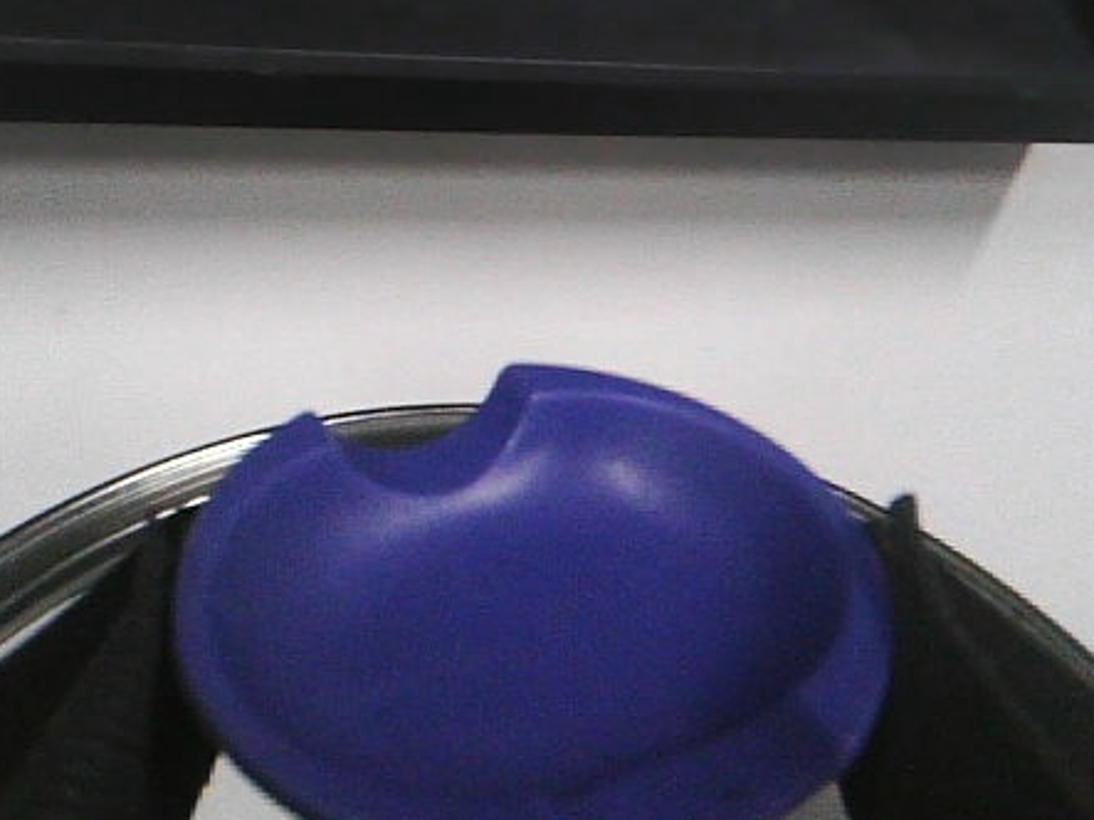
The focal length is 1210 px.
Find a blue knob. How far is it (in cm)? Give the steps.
Location: (556, 645)
Edge pixels: (179, 602), (891, 651)
Span in pixels = √((891 − 179)² + (651 − 602)²) = 714 px
True span ≈ 6.0 cm
Depth = focal length × true span ÷ span in pixels = 1210 × 6.0 ÷ 714 = 10.2 cm
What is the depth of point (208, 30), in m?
0.334
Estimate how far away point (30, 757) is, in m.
0.075
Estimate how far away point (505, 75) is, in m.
0.353
